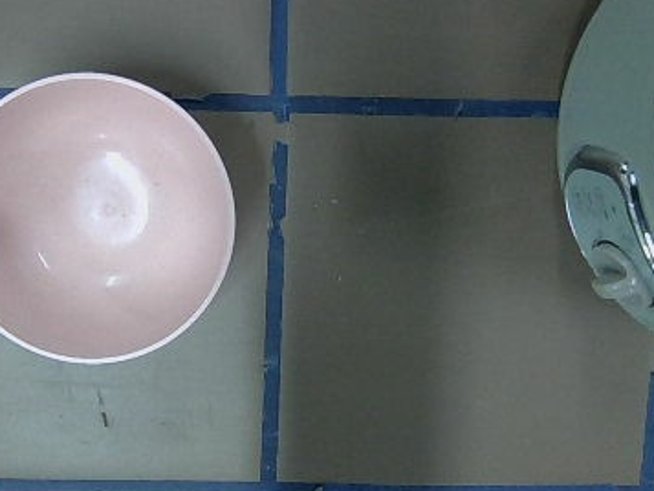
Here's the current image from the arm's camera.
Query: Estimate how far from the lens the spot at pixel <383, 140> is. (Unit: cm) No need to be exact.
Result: Approximately 50cm
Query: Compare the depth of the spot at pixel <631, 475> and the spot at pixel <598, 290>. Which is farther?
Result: The spot at pixel <631, 475>
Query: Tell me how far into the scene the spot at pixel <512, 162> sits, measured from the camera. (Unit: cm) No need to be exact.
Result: Approximately 52cm
